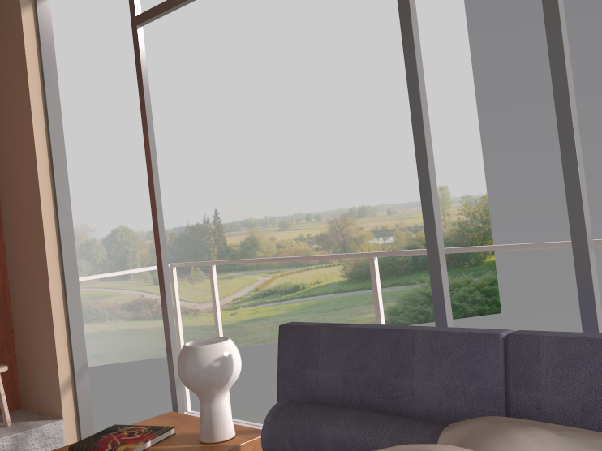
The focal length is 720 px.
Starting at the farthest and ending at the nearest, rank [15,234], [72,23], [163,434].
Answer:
[72,23], [15,234], [163,434]

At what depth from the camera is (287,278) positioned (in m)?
21.4

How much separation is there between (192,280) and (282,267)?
105 inches

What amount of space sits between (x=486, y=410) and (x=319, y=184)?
64.7ft

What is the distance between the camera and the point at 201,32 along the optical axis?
2115 centimetres

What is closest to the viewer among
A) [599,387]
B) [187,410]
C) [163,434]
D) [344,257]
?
[599,387]

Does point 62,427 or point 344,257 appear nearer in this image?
point 344,257

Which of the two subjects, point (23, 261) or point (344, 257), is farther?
point (23, 261)

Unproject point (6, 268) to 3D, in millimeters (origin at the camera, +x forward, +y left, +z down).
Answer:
(4701, 1911, 275)

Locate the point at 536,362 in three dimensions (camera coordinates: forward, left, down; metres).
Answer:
(1.75, -0.57, 0.33)

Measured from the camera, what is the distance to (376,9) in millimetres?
21594

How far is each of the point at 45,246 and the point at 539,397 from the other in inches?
130

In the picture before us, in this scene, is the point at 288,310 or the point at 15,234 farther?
the point at 288,310

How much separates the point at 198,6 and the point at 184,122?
349 cm

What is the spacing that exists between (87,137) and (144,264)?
4035 mm

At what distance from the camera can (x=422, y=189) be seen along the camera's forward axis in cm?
245

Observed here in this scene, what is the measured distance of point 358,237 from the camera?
21.6m

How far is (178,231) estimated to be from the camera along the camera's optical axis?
21.1m

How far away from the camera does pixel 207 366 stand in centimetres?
245

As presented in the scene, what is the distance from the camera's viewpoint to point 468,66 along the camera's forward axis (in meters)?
21.9

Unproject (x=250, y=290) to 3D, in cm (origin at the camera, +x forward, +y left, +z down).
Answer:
(2130, 149, 192)

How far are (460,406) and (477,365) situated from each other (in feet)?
0.40

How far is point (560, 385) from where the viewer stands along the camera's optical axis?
1.70 meters
